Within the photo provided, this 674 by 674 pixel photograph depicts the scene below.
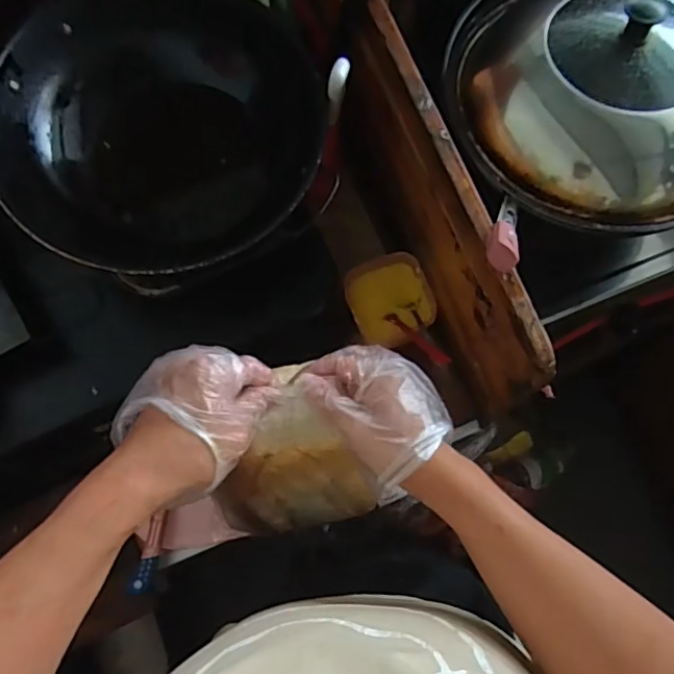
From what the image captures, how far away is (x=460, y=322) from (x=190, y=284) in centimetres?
31.0

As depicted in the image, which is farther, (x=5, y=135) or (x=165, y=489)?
(x=5, y=135)

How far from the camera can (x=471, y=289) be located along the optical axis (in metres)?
0.567

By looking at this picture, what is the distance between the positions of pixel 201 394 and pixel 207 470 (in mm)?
51

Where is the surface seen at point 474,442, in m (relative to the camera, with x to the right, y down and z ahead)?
(0.176, 0.137, 0.726)

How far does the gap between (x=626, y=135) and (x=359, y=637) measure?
1.870 feet

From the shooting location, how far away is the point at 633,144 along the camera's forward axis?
2.064 feet

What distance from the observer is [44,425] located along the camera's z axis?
66.8cm

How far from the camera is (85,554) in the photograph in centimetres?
34.5

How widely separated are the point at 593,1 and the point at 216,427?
549 mm

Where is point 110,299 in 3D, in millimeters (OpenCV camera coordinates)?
(-251, -36, 684)

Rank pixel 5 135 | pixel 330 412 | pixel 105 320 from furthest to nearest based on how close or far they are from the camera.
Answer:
pixel 105 320
pixel 5 135
pixel 330 412

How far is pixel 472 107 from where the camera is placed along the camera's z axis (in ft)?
2.054

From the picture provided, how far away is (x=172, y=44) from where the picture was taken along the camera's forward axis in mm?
622

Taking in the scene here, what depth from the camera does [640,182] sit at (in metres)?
0.619

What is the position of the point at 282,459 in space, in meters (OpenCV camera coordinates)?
(-0.044, 0.104, 0.479)

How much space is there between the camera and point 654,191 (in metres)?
0.610

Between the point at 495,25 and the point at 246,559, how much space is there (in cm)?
100.9

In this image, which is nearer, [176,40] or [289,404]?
[289,404]

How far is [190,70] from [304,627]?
537 mm

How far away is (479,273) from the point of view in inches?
21.10

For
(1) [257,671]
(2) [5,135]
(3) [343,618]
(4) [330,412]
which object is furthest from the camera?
(2) [5,135]

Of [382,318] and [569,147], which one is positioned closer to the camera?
[569,147]
